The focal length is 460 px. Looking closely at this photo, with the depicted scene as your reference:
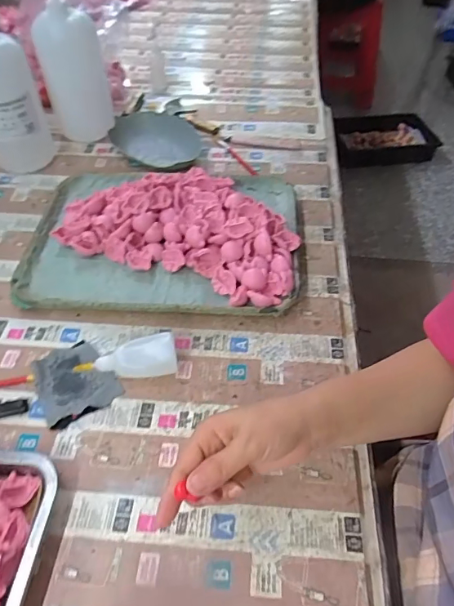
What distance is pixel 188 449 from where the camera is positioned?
331 millimetres

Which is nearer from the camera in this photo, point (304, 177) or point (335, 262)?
point (335, 262)

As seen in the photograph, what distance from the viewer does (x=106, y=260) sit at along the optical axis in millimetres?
585

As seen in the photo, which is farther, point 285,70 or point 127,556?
point 285,70

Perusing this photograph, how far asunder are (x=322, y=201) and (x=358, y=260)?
0.997 meters

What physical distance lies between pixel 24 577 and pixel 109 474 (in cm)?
9.9

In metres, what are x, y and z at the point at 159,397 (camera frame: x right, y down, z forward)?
(-0.068, 0.096, 0.455)

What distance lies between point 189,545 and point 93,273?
344 millimetres

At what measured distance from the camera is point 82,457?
412 mm

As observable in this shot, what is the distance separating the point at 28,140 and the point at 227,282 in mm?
385

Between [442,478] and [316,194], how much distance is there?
1.531ft

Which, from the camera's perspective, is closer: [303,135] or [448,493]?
[448,493]

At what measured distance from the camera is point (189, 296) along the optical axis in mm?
534

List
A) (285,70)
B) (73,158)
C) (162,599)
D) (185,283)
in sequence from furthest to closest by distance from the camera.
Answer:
1. (285,70)
2. (73,158)
3. (185,283)
4. (162,599)

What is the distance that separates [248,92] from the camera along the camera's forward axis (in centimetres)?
89.7

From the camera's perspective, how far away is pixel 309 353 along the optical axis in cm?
48.9

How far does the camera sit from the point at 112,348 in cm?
49.8

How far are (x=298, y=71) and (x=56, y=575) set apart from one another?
0.990 metres

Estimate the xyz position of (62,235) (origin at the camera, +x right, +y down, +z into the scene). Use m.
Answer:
(-0.211, -0.086, 0.592)

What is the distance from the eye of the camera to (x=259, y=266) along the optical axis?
0.533m

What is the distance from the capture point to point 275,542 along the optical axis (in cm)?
35.7

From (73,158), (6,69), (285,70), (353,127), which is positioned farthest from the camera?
(353,127)

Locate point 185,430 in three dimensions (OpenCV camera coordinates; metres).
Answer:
(-0.039, 0.122, 0.429)
